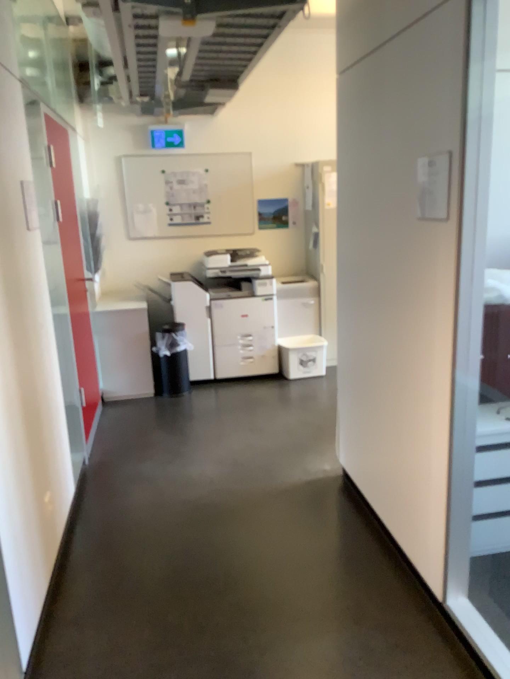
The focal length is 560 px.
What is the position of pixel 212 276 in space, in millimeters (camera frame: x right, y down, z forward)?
(-360, -489, 4875)

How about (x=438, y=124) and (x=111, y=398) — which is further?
(x=111, y=398)

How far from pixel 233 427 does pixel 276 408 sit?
447mm

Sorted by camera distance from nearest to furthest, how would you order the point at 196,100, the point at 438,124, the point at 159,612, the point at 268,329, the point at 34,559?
the point at 438,124, the point at 34,559, the point at 159,612, the point at 196,100, the point at 268,329

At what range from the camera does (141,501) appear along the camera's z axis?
3057 mm

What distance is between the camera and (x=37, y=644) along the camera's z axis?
2053 mm

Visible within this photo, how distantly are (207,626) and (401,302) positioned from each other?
1.46 metres

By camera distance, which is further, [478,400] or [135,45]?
[135,45]

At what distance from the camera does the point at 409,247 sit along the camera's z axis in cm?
213

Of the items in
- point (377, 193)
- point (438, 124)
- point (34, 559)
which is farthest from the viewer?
point (377, 193)

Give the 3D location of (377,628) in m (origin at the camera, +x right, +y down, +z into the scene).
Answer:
(0.46, 1.10, 2.08)

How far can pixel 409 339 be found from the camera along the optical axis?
2.20 meters

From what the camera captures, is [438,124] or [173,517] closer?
[438,124]

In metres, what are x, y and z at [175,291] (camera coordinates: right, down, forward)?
(-0.68, -0.35, 4.89)

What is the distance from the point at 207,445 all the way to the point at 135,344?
51.0 inches

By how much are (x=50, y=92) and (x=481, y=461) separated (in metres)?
2.93

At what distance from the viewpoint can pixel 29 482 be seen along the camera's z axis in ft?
6.84

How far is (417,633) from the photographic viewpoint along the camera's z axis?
2059 millimetres

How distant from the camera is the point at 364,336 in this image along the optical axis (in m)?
2.72

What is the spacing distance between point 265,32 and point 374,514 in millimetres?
2352

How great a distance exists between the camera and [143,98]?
13.0 feet

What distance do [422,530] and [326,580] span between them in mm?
470

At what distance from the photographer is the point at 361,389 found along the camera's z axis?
2816 mm
